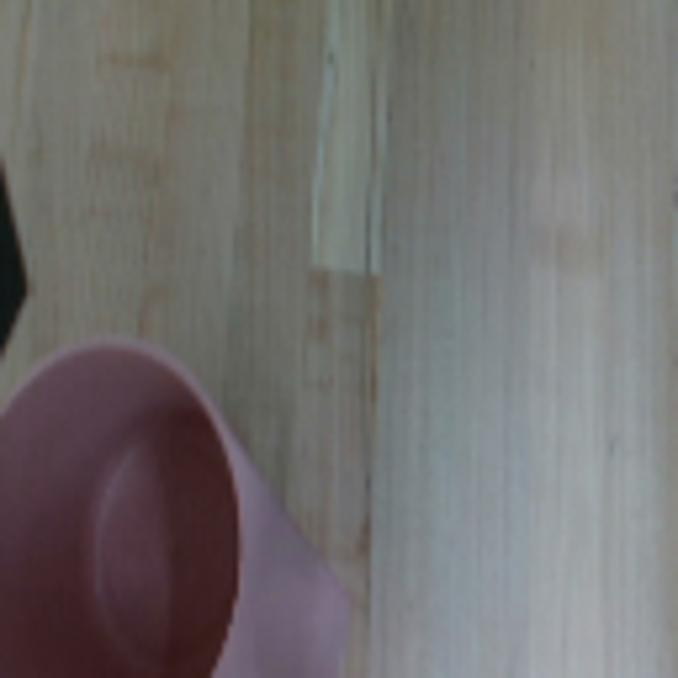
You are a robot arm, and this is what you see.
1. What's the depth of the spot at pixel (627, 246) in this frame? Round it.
Maybe 0.29m.
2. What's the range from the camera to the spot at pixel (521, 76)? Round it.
Around 0.31m.
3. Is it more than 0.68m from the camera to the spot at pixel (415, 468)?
Nope
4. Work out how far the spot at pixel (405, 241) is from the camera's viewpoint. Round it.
Roughly 0.29m from the viewpoint.
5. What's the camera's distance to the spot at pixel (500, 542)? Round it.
Close to 0.28m.
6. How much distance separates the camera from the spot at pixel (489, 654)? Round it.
It's 0.27m away.
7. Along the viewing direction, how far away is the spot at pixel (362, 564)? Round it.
Maybe 0.27m.
